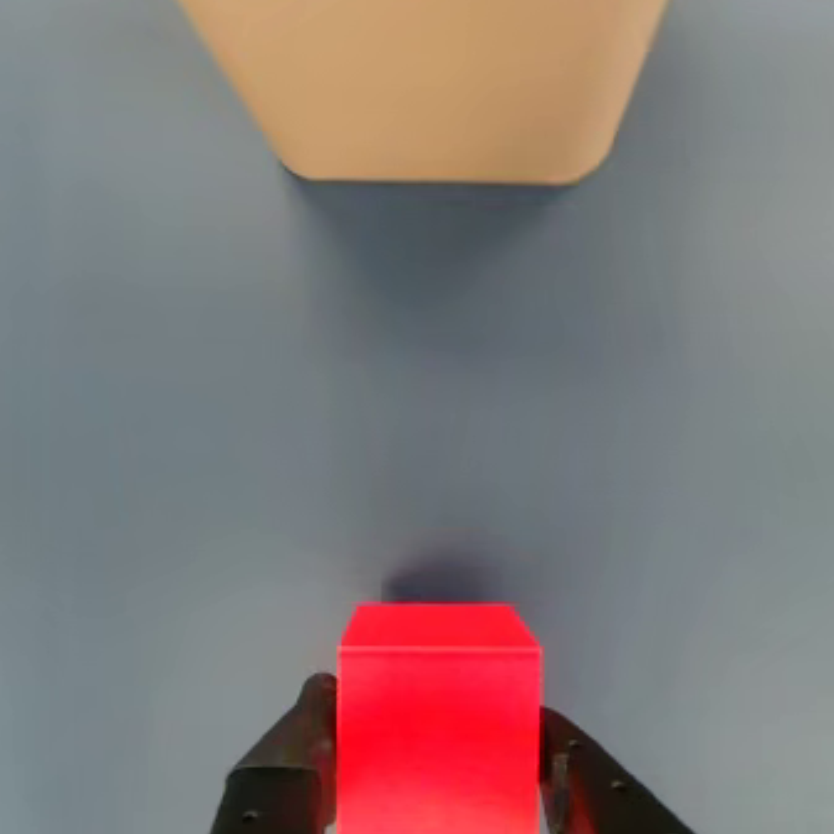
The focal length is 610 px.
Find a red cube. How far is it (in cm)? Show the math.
Location: (439, 679)
Opposite edges: (337, 725), (538, 725)
Size in pixels = 538 - 337 = 201 px
Physical size ≈ 3.8 cm
Depth = focal length × physical size / size in pixels = 610 × 3.8 / 201 = 11.5 cm
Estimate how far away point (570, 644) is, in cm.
16.3
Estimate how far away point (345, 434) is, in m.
0.161
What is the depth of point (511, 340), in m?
0.156
